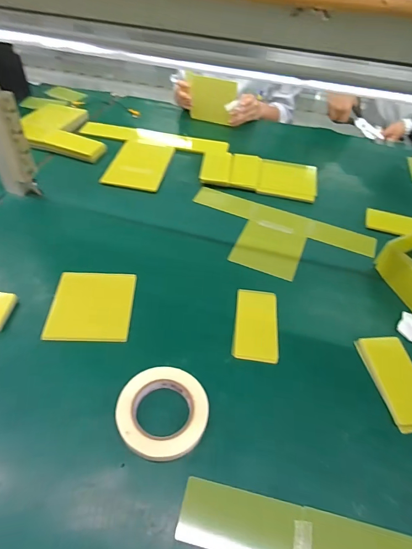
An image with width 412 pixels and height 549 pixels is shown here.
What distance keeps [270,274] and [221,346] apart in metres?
0.20

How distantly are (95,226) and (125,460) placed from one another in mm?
477

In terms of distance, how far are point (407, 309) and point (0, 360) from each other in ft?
2.25

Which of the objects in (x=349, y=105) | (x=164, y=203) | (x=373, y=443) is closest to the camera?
(x=373, y=443)

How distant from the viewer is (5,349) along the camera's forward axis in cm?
52.6

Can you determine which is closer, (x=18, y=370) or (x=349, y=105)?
(x=18, y=370)

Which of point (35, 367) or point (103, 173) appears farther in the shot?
point (103, 173)

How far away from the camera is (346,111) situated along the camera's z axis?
3.501 feet

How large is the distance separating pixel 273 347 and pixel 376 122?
39.54 inches

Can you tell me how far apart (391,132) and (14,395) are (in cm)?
122.6

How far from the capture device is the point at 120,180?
33.16 inches

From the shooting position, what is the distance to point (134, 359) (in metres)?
0.55

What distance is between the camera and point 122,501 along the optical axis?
0.41 metres

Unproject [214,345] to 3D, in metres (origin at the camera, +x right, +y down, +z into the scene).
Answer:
(0.013, 0.117, 0.571)

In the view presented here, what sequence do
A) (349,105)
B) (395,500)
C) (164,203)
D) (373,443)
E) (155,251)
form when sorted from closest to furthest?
(395,500), (373,443), (155,251), (164,203), (349,105)

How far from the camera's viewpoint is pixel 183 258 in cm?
71.8

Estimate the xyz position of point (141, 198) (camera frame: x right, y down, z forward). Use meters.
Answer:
(-0.152, -0.177, 0.811)

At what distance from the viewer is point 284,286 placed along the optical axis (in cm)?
67.0

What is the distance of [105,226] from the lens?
0.75 meters

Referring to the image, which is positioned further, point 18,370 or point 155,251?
point 155,251

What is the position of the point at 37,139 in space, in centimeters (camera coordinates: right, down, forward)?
(-43.8, -35.0, 90.3)

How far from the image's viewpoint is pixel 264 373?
0.54 meters

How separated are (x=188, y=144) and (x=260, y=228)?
383mm
